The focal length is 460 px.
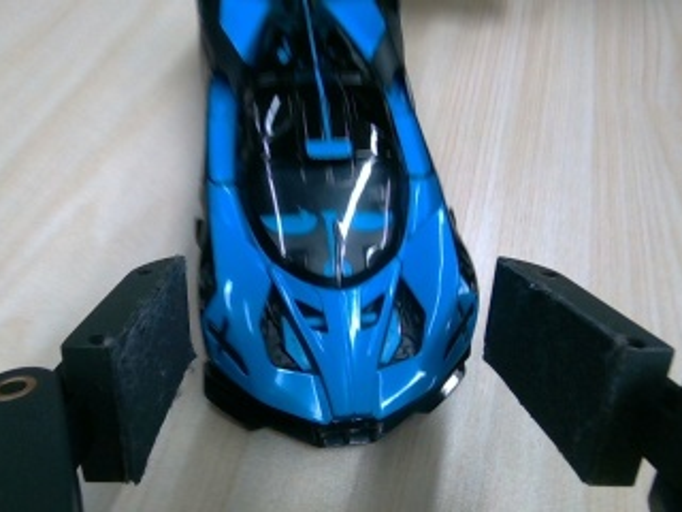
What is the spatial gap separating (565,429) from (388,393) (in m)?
0.039

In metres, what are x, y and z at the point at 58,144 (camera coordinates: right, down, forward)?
(-0.094, -0.037, 0.145)

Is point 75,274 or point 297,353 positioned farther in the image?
point 75,274

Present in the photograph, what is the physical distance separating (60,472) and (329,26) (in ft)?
0.424

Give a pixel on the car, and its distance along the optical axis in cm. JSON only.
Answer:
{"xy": [331, 225], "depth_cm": 11.3}

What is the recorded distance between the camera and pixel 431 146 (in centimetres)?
16.8

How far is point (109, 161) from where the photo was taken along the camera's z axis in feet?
0.476

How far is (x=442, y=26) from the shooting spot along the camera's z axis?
0.202m

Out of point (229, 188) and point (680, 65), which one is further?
point (680, 65)

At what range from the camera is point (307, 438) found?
0.104m

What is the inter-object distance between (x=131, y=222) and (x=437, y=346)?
0.095 m

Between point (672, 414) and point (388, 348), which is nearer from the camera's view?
point (672, 414)

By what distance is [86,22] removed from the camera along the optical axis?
17.4cm

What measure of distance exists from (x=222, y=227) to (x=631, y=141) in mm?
160

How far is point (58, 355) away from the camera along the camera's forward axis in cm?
11.5

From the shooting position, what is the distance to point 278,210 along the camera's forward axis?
0.112 meters

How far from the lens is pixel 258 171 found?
0.116 meters

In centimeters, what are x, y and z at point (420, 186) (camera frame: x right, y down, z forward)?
(2.0, -1.8, 12.2)
